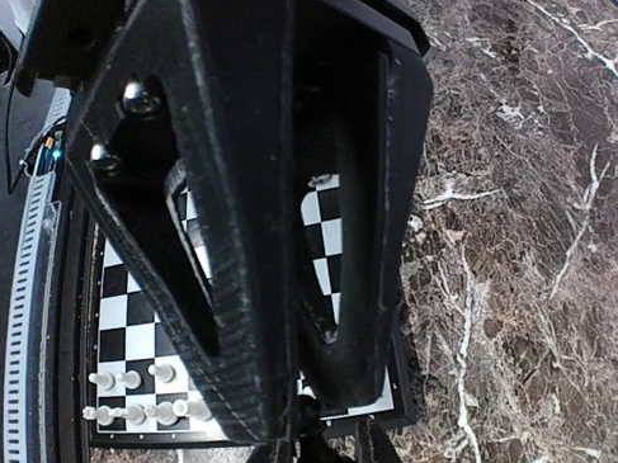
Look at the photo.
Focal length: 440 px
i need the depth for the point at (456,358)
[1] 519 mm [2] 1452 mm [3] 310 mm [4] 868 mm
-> 3
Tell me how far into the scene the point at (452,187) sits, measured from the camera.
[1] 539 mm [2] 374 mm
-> 2
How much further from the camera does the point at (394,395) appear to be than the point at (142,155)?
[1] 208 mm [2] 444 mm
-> 1
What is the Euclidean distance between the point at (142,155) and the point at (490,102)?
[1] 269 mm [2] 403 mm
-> 2
